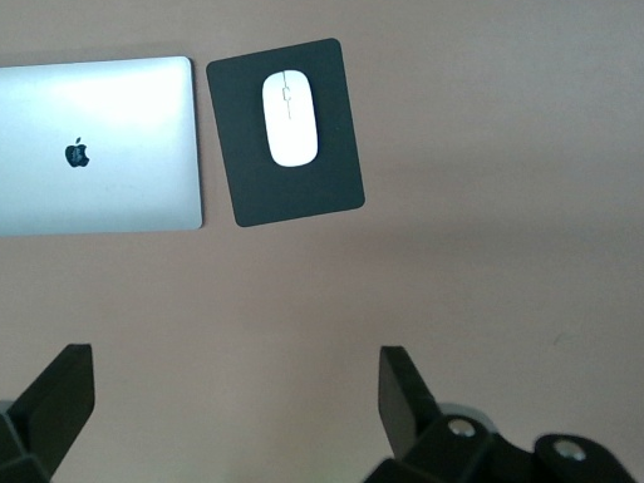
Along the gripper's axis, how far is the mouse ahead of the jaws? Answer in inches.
16.6 inches
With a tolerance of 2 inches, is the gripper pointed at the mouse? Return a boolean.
False
